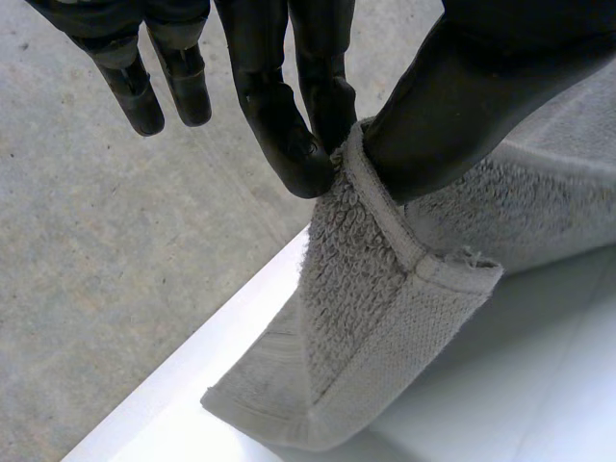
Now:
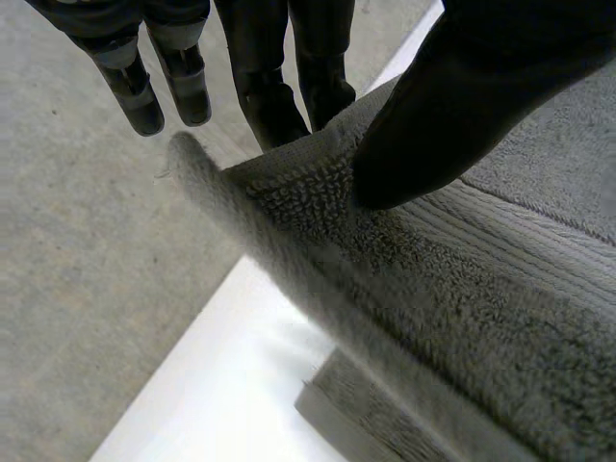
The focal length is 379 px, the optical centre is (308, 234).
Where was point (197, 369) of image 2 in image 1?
[184, 380]
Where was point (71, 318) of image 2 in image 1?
[84, 319]
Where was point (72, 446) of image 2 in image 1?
[59, 435]
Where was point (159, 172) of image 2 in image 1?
[183, 207]
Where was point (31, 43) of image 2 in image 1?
[103, 91]
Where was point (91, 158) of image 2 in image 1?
[130, 187]
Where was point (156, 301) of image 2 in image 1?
[158, 317]
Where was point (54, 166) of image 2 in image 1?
[98, 190]
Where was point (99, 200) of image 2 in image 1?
[128, 223]
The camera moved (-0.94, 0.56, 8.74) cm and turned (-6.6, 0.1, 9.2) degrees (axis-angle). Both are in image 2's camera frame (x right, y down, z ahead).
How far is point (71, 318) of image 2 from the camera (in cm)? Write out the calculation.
In image 1: (84, 319)
Lens distortion: small
Without the rotation = (84, 319) rotated by (6.6, -0.1, -9.2) degrees = (101, 308)
Shift in x = 101 - 71 = 30 px
Pixels from centre = 101 - 308 = -207 px
Depth = (focal length · move right - pixels from centre · move ahead) / shift = (379 · (-0.94) - (-207) · 8.74) / 30 = (-356.26 - (-1809.18)) / 30 = 1452.92 / 30 = 48.4 cm
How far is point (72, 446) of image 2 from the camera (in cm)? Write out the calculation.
In image 1: (59, 435)
Lens distortion: small
Without the rotation = (59, 435) rotated by (6.6, -0.1, -9.2) degrees = (102, 417)
Shift in x = 102 - 72 = 30 px
Pixels from centre = 102 - 308 = -206 px
Depth = (focal length · move right - pixels from centre · move ahead) / shift = (379 · (-0.94) - (-206) · 8.74) / 30 = (-356.26 - (-1800.44)) / 30 = 1444.18 / 30 = 48.1 cm
